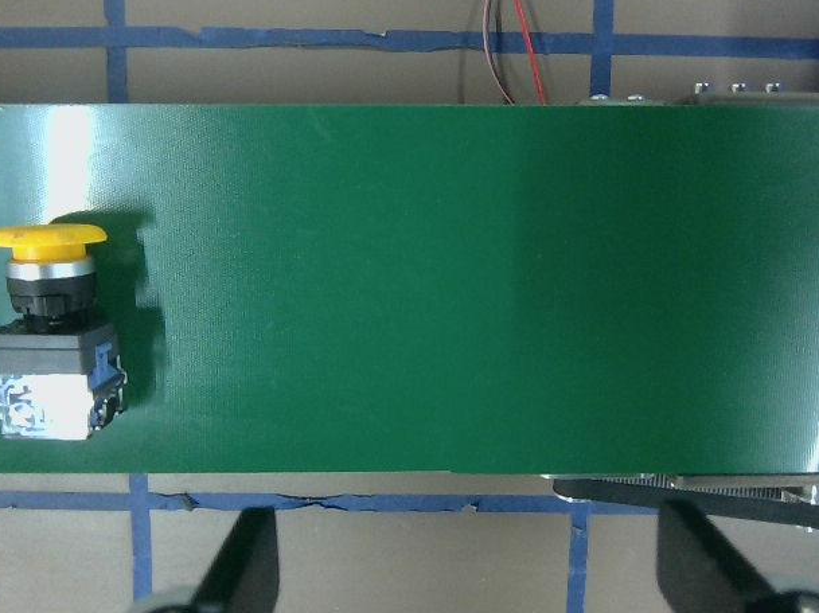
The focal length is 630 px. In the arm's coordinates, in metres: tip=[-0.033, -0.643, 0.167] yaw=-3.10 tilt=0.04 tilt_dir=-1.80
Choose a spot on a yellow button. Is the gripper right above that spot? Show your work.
Yellow button: pixel (50, 331)
Spot straight below the gripper: (444, 414)
Gap right in the image ≈ -0.146 m
Gap up in the image ≈ 0.041 m
Image right, in the arm's axes = (cos(yaw), sin(yaw)) = (cos(-3.10), sin(-3.10)) = (-0.999, -0.042)
Image up, in the arm's axes = (-sin(yaw), cos(yaw)) = (0.042, -0.999)
Move = gap right · image right + gap up · image up = -0.146 · (-0.999, -0.042) + 0.041 · (0.042, -0.999) = (0.148, -0.035) m
Goal = tip + move = (-0.033, -0.643) + (0.148, -0.035) = (0.115, -0.678) m
Distance to move = √(0.148² + (-0.035)²) = 0.152 m
Lined up (within 0.02 m)? 0.152 ≥ 0.02, so no
